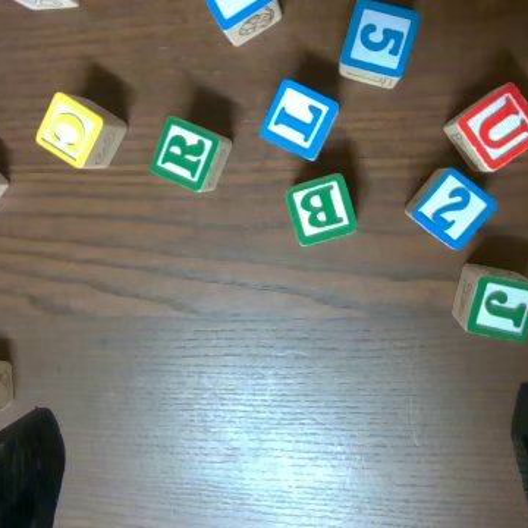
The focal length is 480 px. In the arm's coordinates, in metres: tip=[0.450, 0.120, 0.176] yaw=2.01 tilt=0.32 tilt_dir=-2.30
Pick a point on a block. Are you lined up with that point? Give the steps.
Block: at (449, 207)
Spot straight below the gripper: (313, 280)
Gap right in the picture ≈ 0.067 m
Gap up in the picture ≈ 0.043 m
Picture right, in the arm's axes = (cos(yaw), sin(yaw)) = (cos(2.01), sin(2.01)) = (-0.425, 0.905)
Picture up, in the arm's axes = (-sin(yaw), cos(yaw)) = (-0.905, -0.425)
Move = gap right × picture right + gap up × picture up = 0.067 × (-0.425, 0.905) + 0.043 × (-0.905, -0.425) = (-0.067, 0.042) m
New position = tip + move = (0.450, 0.120) + (-0.067, 0.042) = (0.383, 0.162) m
Length of the move = √((-0.067)² + 0.042²) = 0.079 m
Lined up (within 0.02 m)? 0.079 ≥ 0.02, so no
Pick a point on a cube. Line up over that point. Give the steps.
Cube: at (496, 131)
Spot straight below the gripper: (313, 280)
Gap right in the picture ≈ 0.085 m
Gap up in the picture ≈ 0.078 m
Picture right, in the arm's axes = (cos(yaw), sin(yaw)) = (cos(2.01), sin(2.01)) = (-0.425, 0.905)
Picture up, in the arm's axes = (-sin(yaw), cos(yaw)) = (-0.905, -0.425)
Move = gap right × picture right + gap up × picture up = 0.085 × (-0.425, 0.905) + 0.078 × (-0.905, -0.425) = (-0.107, 0.044) m
New position = tip + move = (0.450, 0.120) + (-0.107, 0.044) = (0.343, 0.164) m
Length of the move = √((-0.107)² + 0.044²) = 0.116 m
Lined up to begin with (within 0.02 m)? 0.116 ≥ 0.02, so no
